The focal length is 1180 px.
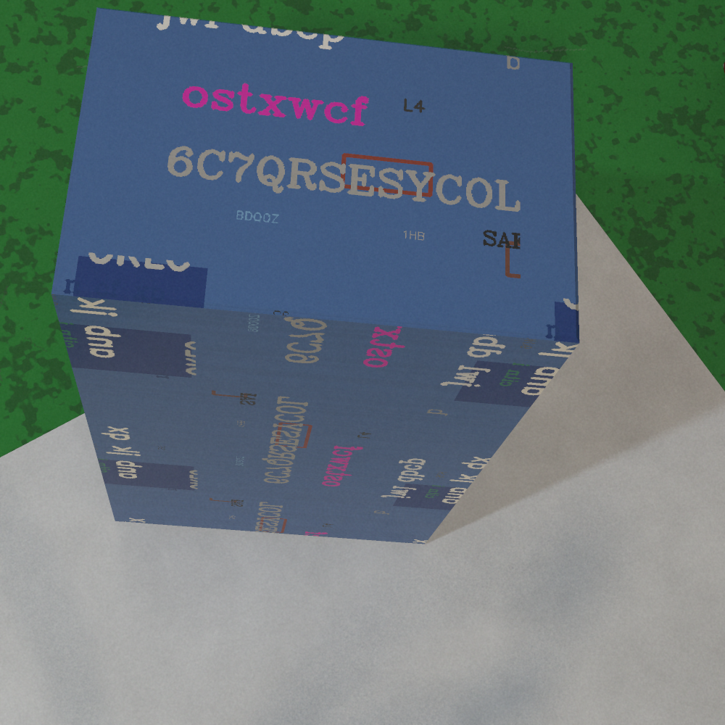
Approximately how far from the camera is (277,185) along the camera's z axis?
0.709 feet

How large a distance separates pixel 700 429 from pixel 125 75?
240 millimetres

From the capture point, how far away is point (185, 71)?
0.223m

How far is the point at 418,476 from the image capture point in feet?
0.968

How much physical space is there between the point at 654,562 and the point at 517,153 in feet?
0.614

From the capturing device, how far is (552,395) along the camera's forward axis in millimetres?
386

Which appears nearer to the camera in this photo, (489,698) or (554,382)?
(489,698)

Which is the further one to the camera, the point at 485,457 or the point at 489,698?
the point at 489,698

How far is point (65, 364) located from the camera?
0.370 meters

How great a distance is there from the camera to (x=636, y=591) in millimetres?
365

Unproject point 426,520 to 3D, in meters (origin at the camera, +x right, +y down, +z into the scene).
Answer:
(0.018, 0.045, 0.335)

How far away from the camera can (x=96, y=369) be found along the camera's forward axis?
23.6cm

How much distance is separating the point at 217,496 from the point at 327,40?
0.456 ft

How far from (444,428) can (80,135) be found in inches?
3.92

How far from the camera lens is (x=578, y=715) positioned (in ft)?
1.146

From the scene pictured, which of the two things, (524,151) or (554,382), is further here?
(554,382)

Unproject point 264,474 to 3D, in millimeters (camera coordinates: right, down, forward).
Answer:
(-25, 28, 300)
